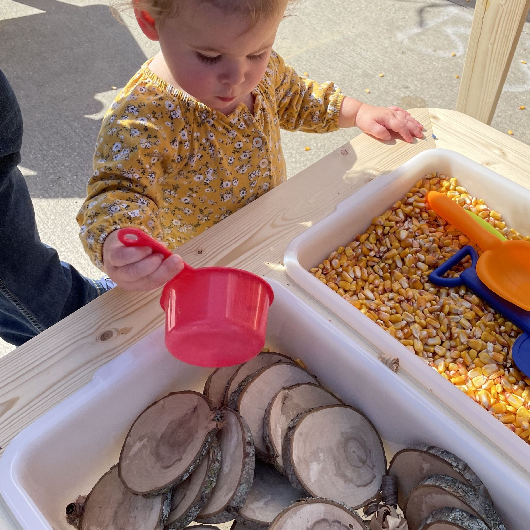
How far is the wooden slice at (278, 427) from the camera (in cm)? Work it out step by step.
Edges: (333, 394), (275, 466)
Physical span ~ 10.8 cm
Span in the image = sqrt((333 - 275)**2 + (466 - 394)**2) = 92 px
Focal length ~ 630 px
Distance from the camera = focal length * physical span / span in the image = 630 * 10.8 / 92 = 74.0 cm
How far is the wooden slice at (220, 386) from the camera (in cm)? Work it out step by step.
Edges: (229, 365), (213, 407)
Physical span ~ 5.5 cm
Span in the image = sqrt((229 - 213)**2 + (407 - 365)**2) = 45 px
Distance from the camera = focal length * physical span / span in the image = 630 * 5.5 / 45 = 77.0 cm
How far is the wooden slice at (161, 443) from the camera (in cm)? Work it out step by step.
Edges: (203, 395), (128, 488)
Physical span ~ 12.9 cm
Span in the image = sqrt((203 - 128)**2 + (488 - 395)**2) = 119 px
Distance from the camera = focal length * physical span / span in the image = 630 * 12.9 / 119 = 68.3 cm
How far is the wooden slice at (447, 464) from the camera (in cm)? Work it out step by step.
Edges: (398, 499), (488, 492)
Physical span ~ 9.8 cm
Span in the image = sqrt((488 - 398)**2 + (499 - 492)**2) = 90 px
Distance from the camera = focal length * physical span / span in the image = 630 * 9.8 / 90 = 68.6 cm
